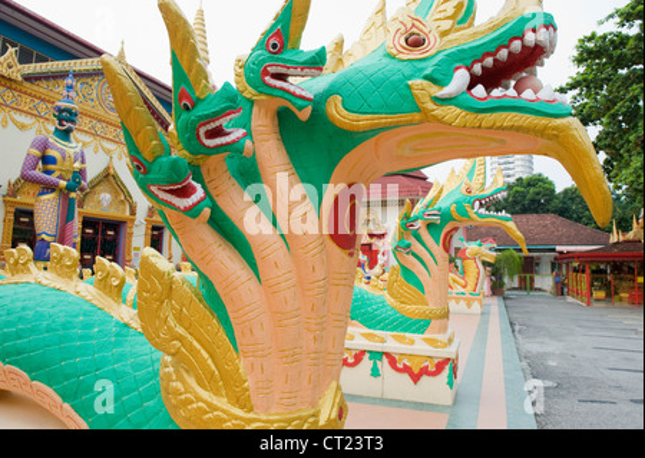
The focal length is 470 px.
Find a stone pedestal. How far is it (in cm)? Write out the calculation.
Position in the image: (400, 366)
Edge pixels: (343, 361), (456, 371)
Size in pixels = sqrt((456 - 343)**2 + (371 - 361)**2) = 113 px
True size ~ 109.8 cm
Distance = focal length * true size / size in pixels = 470 * 109.8 / 113 = 456.7 cm
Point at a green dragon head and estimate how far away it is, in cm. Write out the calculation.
Position in the image: (154, 152)
Edge pixels: (102, 58), (191, 217)
Size in pixels = sqrt((191 - 102)**2 + (217 - 58)**2) = 182 px
True size ~ 71.0 cm
Distance = focal length * true size / size in pixels = 470 * 71.0 / 182 = 183.4 cm
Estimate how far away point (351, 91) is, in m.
1.98
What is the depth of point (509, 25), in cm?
183.5
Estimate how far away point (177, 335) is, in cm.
201.6
